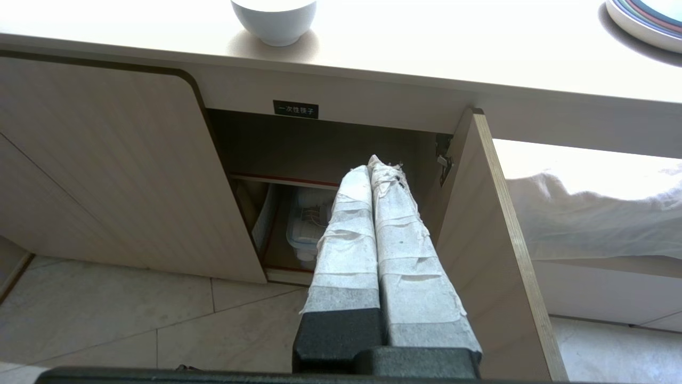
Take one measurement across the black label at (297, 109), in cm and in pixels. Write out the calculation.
True size ≈ 6.7 cm
Edge pixels: (273, 107), (318, 112)
Size in pixels = √((318 − 273)² + (112 − 107)²) = 45 px
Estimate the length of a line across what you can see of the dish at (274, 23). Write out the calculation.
True size ≈ 8.4 cm
Edge pixels: (241, 23), (311, 23)
Size in pixels = 311 − 241 = 70 px
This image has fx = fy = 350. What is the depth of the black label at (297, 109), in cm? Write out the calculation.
Distance from the camera = focal length × true size / size in pixels = 350 × 6.7 / 45 = 52.1 cm
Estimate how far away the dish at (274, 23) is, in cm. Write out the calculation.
Distance from the camera = focal length × true size / size in pixels = 350 × 8.4 / 70 = 42.0 cm
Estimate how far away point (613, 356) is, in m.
1.147
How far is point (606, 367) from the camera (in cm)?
112.8
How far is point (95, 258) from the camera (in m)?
1.170
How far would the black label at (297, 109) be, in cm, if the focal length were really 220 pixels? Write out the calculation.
Distance from the camera = focal length × true size / size in pixels = 220 × 6.7 / 45 = 32.8 cm
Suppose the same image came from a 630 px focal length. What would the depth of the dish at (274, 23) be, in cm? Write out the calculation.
Distance from the camera = focal length × true size / size in pixels = 630 × 8.4 / 70 = 75.6 cm
